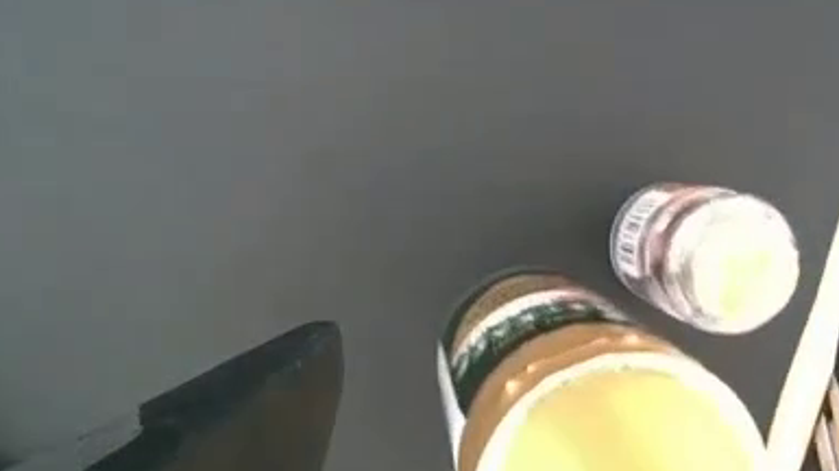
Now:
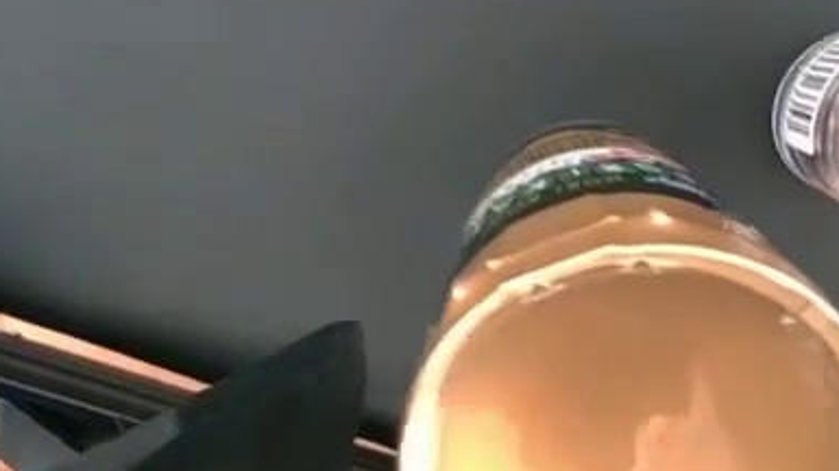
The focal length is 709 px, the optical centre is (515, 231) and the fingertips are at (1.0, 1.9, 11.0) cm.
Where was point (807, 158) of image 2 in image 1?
[635, 280]
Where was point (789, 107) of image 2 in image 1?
[620, 245]
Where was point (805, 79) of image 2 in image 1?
[627, 225]
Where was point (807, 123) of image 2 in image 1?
[632, 256]
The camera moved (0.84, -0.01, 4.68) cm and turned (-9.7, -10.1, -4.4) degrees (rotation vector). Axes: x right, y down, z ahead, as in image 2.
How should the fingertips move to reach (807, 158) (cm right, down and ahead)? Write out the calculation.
Same point in image 1: (635, 280)
Lens distortion: small
With the camera's turn undone = (635, 280) rotated by (9.7, 10.1, 4.4) degrees = (770, 173)
Disparity in x = 770 - 807 = -37 px
Pixels from centre = 770 - 515 = 255 px
Depth = (focal length · move right - pixels from centre · move ahead) / disparity = (709 · 0.84 - 255 · 4.68) / (-37) = (595.56 - 1193.4) / (-37) = -597.84 / (-37) = 16.2 cm
Right of the camera = (x - centre x) · depth / focal length = (807 - 515) · 16.2 / 709 = 6.7 cm
Down from the camera = (y - centre y) · depth / focal length = (158 - 231) · 16.2 / 709 = -1.7 cm
Offset = (right, down, depth) - fingertips = (6.7, -1.7, 16.2) - (1.0, 1.9, 11.0) = (5.7, -3.6, 5.2) cm
Between the fingers? no
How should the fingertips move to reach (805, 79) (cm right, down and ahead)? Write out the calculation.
Same point in image 1: (627, 225)
Lens distortion: small
With the camera's turn undone = (627, 225) rotated by (9.7, 10.1, 4.4) degrees = (768, 115)
Disparity in x = 768 - 805 = -37 px
Pixels from centre = 768 - 515 = 253 px
Depth = (focal length · move right - pixels from centre · move ahead) / disparity = (709 · 0.84 - 253 · 4.68) / (-37) = (595.56 - 1184.04) / (-37) = -588.48 / (-37) = 15.9 cm
Right of the camera = (x - centre x) · depth / focal length = (805 - 515) · 15.9 / 709 = 6.5 cm
Down from the camera = (y - centre y) · depth / focal length = (79 - 231) · 15.9 / 709 = -3.4 cm
Offset = (right, down, depth) - fingertips = (6.5, -3.4, 15.9) - (1.0, 1.9, 11.0) = (5.5, -5.3, 4.9) cm
Between the fingers? no
